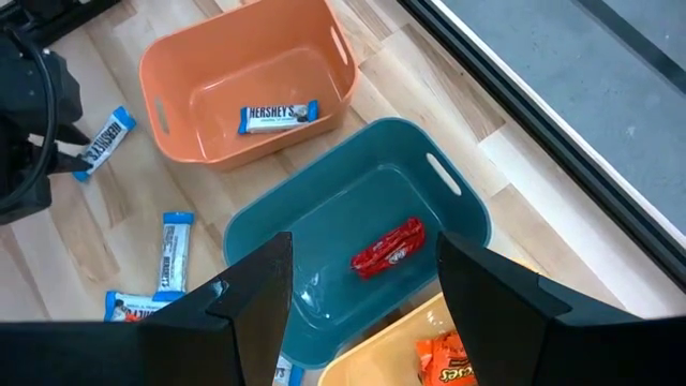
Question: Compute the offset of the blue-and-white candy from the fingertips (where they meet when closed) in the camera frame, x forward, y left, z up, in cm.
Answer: (28.7, 8.4, 10.7)

